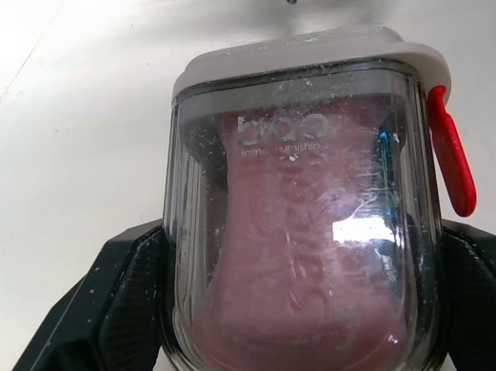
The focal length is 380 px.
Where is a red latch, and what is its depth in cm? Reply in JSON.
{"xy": [451, 163], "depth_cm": 8.9}
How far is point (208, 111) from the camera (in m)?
0.090
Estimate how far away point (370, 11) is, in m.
0.189
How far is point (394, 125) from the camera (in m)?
0.081
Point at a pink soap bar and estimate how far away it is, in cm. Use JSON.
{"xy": [299, 267], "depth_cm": 7.3}
